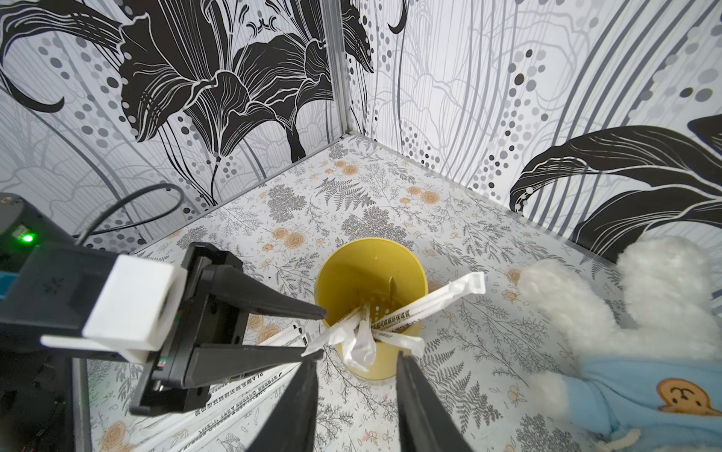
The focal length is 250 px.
The surface at (566, 402) to the yellow storage cup @ (367, 266), how far? Give it in inches. Roughly is fine. Number only.
=> 10
What depth would a depth sensor at the camera report for the surface at (150, 281)? Give it in inches. Roughly is fine. Number only.
=> 4
between the yellow storage cup @ (367, 266) and the surface at (285, 102) which is further from camera
=> surface at (285, 102)
How do the surface at (566, 402) and the surface at (180, 190) compare, which is closer to the camera?
=> surface at (566, 402)
